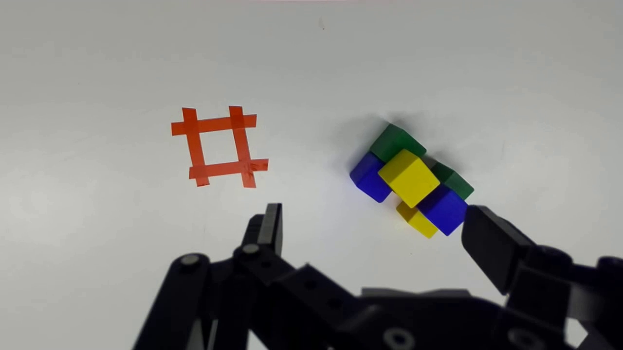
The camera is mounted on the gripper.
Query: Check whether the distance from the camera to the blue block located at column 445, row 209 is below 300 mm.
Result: no
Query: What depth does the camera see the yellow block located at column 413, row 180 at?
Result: 418 mm
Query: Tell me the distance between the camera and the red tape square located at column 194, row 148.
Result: 480 mm
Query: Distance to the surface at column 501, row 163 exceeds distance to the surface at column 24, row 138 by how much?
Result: 87 mm
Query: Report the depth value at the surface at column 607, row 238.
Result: 611 mm
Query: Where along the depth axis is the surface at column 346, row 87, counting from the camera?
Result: 476 mm
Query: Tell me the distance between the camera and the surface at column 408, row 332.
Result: 72 mm
